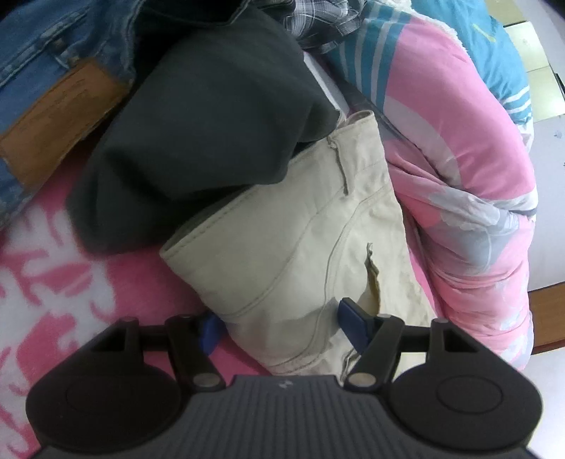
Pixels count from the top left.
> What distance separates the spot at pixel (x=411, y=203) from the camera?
Approximately 36.3 centimeters.
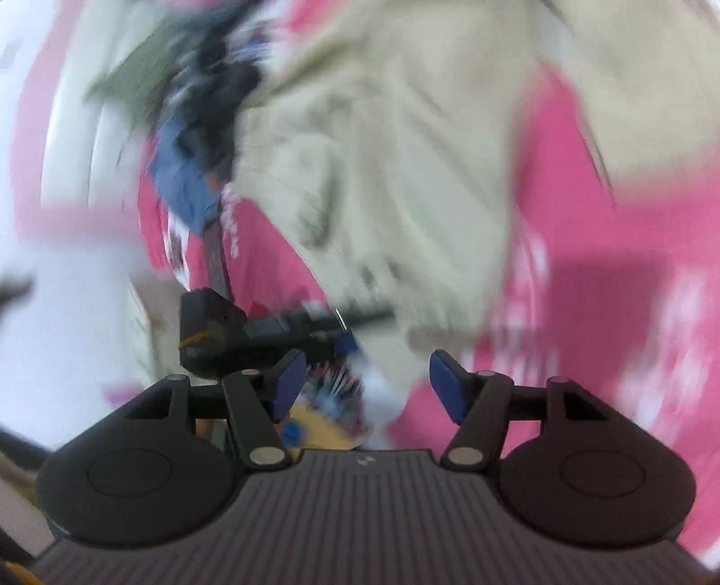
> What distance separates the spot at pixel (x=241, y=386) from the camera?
Approximately 9.0 centimeters.
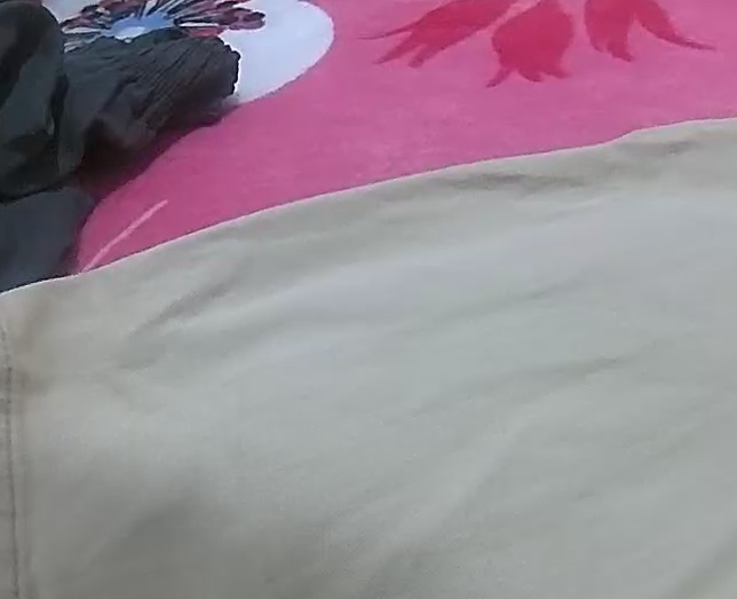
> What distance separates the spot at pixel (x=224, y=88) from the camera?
Approximately 32.9 centimeters.
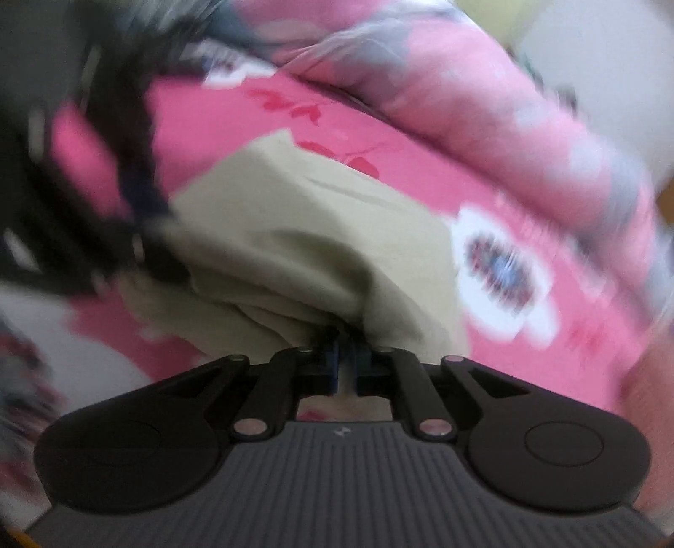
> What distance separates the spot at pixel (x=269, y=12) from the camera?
Approximately 44.8 centimeters.
